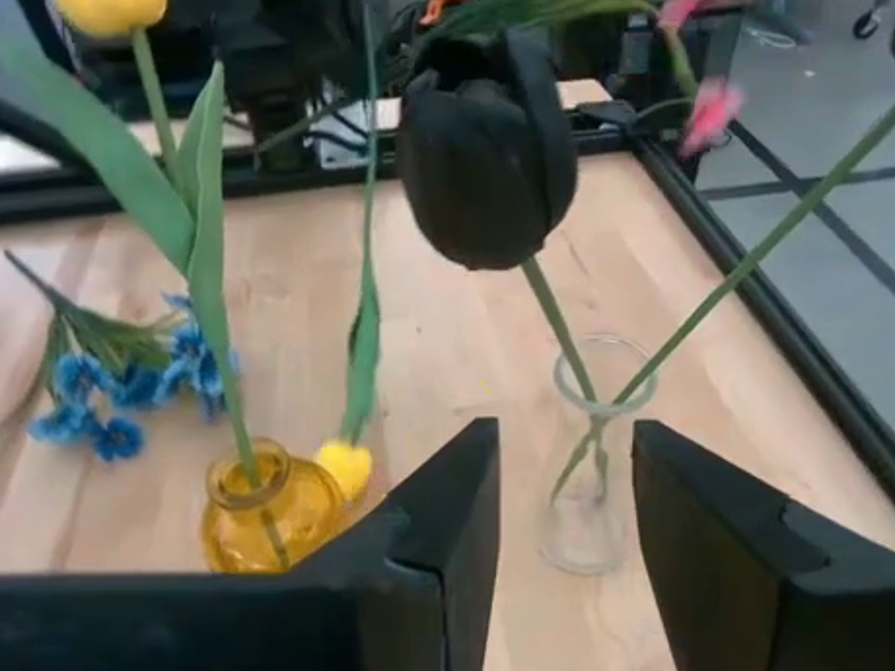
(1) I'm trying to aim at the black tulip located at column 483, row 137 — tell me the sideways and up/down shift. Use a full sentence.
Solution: The gripper is lined up with the black tulip located at column 483, row 137 once it moves 1.9cm left and 4.5cm up.
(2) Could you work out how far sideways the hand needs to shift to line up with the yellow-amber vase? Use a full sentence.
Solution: The side-to-side move that centers the gripper on the yellow-amber vase is 11.4cm left.
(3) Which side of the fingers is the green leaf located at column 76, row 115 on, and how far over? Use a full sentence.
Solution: To line the gripper up with the green leaf located at column 76, row 115, it needs to move 14.7cm left.
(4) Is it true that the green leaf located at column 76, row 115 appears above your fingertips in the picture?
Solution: Yes.
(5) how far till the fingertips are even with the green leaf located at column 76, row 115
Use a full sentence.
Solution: The green leaf located at column 76, row 115 lies ahead of the gripper tips, along the gripper axis, by 11.0cm.
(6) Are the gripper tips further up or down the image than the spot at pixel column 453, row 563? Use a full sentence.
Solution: The gripper tips are further up in the image.
